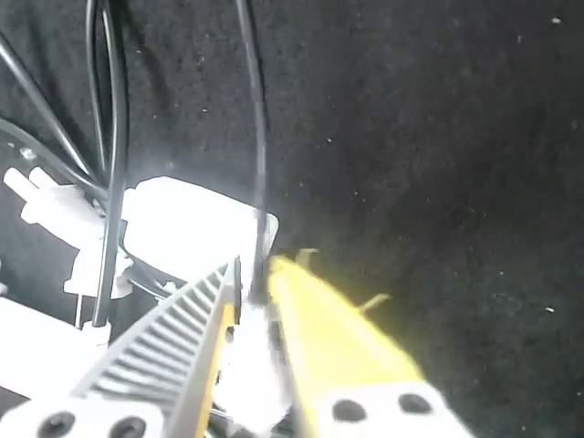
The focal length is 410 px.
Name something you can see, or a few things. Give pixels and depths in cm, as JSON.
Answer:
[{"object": "white block", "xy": [186, 224], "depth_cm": 15.5}]

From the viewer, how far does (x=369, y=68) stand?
135 millimetres

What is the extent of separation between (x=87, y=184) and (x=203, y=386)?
105 mm

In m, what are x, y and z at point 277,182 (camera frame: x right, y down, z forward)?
(-0.001, -0.011, 0.146)

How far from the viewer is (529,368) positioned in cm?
14.1

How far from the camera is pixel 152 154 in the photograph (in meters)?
0.155

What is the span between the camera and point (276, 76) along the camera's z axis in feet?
0.462

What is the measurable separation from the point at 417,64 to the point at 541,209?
60 millimetres

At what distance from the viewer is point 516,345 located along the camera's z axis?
0.141 meters

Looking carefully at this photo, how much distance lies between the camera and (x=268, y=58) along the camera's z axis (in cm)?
14.0

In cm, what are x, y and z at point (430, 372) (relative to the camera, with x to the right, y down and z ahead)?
(5.3, 5.7, 14.9)

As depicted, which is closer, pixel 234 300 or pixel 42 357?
pixel 234 300

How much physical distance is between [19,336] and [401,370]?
0.163 meters

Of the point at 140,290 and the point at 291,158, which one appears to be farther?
the point at 140,290

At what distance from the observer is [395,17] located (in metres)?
0.131

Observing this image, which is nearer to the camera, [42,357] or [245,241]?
[245,241]

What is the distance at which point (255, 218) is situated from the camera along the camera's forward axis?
0.489 ft

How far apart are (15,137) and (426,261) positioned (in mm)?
167
